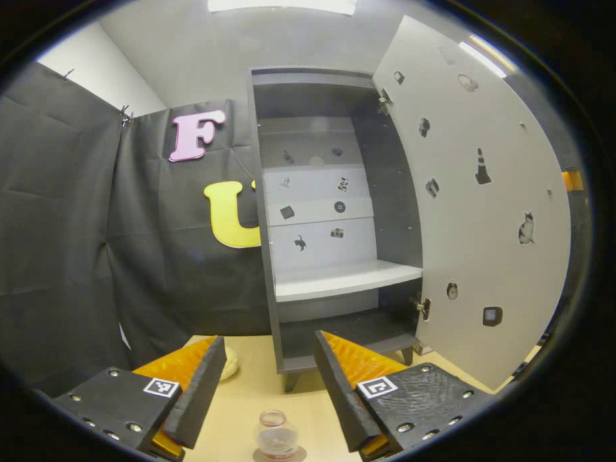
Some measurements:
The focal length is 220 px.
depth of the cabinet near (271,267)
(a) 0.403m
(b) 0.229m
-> a
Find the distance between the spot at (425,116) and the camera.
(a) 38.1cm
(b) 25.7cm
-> a
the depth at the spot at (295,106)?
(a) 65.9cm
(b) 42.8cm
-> a
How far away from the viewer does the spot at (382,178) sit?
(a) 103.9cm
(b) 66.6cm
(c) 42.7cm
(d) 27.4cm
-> b
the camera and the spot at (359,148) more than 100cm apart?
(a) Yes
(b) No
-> b
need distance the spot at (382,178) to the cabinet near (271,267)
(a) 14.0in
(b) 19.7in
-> b
